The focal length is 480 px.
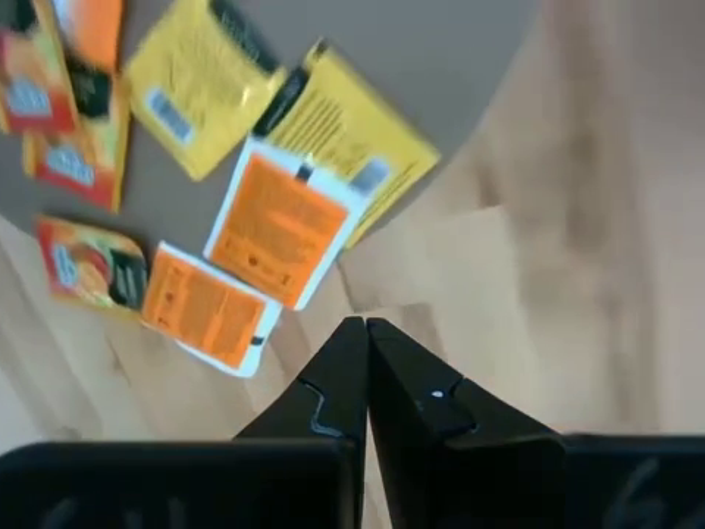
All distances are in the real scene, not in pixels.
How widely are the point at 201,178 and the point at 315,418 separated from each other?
0.216 metres

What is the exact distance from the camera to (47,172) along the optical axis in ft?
0.882

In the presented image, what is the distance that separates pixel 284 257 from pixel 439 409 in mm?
195

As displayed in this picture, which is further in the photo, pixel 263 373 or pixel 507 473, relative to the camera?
pixel 263 373

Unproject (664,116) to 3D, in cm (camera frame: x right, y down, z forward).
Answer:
(12.8, -6.1, 20.1)

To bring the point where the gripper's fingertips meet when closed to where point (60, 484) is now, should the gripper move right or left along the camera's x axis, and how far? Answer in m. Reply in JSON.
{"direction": "left", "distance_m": 0.025}

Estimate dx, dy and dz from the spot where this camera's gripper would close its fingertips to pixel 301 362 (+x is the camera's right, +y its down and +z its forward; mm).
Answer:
(-36, 41, 180)

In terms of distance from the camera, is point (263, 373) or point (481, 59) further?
point (263, 373)

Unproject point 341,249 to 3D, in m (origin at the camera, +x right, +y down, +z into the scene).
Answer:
(-0.006, -0.008, 0.250)

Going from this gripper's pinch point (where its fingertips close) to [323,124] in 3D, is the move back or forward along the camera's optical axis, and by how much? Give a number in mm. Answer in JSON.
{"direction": "forward", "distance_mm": 113}

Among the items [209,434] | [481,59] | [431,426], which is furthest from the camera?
[209,434]

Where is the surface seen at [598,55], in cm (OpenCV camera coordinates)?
(9.9, -8.5, 19.7)

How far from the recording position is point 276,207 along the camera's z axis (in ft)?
0.798

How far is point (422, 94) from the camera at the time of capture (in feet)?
0.707

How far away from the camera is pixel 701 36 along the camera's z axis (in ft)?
0.616

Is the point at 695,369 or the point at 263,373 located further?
the point at 263,373

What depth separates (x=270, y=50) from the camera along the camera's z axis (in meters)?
0.220

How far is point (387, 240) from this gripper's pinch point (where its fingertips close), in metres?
0.141

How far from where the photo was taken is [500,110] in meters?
0.212

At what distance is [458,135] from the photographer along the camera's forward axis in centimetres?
22.0

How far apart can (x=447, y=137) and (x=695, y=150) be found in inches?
3.97

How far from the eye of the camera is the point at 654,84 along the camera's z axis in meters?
0.197

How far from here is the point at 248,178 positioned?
242mm

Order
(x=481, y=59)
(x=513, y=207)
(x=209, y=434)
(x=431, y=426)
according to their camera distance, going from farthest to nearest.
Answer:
(x=209, y=434) → (x=513, y=207) → (x=481, y=59) → (x=431, y=426)

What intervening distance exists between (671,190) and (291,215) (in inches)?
6.75

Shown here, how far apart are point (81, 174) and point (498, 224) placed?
0.745 feet

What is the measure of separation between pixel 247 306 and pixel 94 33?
0.160 meters
